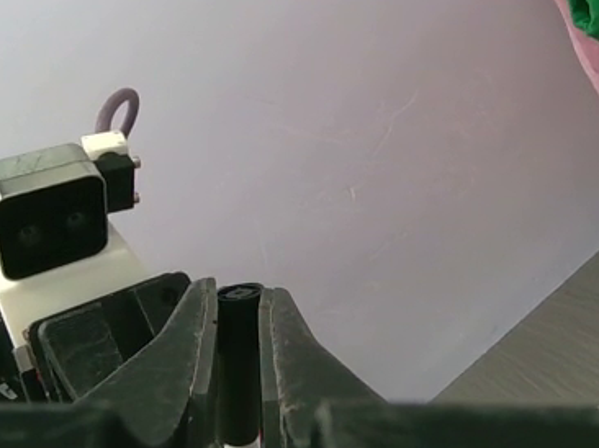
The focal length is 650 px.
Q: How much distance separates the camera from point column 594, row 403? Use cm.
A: 63.7
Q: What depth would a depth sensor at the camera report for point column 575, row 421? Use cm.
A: 3.5
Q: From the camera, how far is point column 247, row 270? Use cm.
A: 83.6
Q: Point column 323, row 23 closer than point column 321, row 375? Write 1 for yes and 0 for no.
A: 0
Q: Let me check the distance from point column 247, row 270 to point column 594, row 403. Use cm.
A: 41.8
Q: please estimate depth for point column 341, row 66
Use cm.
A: 82.3
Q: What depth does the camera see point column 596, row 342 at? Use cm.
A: 71.1
